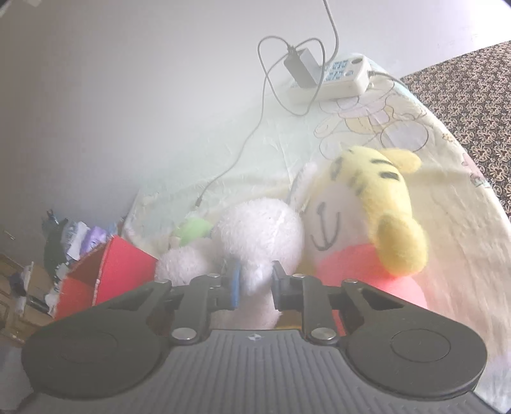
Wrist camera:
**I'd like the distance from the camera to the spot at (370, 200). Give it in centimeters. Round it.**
15 centimetres

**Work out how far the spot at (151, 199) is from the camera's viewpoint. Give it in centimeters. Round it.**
62 centimetres

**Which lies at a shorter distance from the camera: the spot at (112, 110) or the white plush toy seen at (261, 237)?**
the white plush toy seen at (261, 237)

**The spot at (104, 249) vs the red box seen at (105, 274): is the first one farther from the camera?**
yes

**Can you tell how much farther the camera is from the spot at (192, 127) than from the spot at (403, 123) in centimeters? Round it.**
34 centimetres

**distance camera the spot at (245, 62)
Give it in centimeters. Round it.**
47 centimetres

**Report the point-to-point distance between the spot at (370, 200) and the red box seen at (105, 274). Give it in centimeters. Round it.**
30 centimetres

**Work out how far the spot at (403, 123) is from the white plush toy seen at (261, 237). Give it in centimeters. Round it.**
25 centimetres

